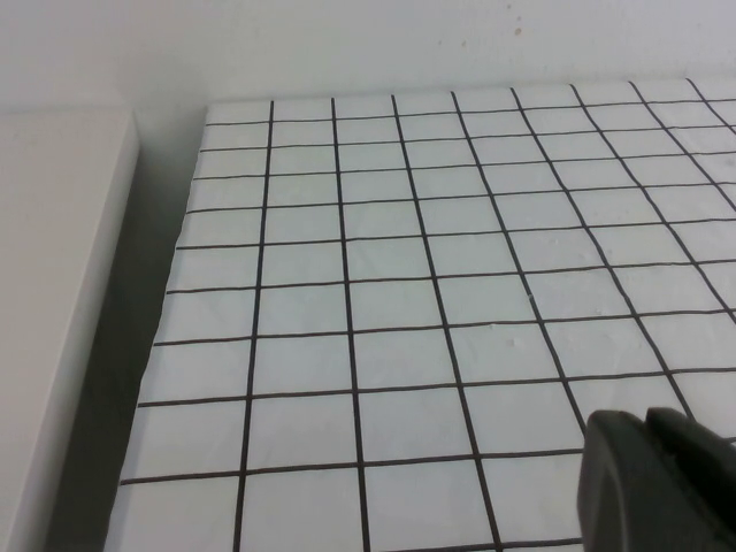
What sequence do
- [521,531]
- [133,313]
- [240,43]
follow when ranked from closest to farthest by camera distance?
[521,531]
[240,43]
[133,313]

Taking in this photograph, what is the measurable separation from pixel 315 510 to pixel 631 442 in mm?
213

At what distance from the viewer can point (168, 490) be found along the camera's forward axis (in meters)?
0.298

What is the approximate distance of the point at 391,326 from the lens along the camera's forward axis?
376 millimetres

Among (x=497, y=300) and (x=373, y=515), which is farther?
(x=497, y=300)

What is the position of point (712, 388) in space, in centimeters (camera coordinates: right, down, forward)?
(16.8, 5.0, 33.7)

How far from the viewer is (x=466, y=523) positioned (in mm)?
283

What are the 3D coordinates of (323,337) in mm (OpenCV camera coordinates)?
(-21, 28, 371)

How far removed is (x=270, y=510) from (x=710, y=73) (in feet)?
1.844

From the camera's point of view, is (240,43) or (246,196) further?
(240,43)

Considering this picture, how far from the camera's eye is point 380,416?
0.327m

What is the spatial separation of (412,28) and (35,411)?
0.415m

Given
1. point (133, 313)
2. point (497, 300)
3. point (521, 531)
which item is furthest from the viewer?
point (133, 313)

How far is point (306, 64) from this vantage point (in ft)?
1.928

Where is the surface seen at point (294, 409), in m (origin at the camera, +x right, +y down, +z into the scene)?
(-0.033, 0.060, 0.332)

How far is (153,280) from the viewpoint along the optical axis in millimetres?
705

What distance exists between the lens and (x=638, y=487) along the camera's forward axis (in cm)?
8.5

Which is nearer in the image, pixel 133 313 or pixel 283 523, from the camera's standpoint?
pixel 283 523

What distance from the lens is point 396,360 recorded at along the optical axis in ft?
1.167

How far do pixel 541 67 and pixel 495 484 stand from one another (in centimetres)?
43.0

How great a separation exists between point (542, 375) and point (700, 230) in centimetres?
17.3

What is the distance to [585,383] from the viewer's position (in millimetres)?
341

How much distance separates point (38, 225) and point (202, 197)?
0.106 meters
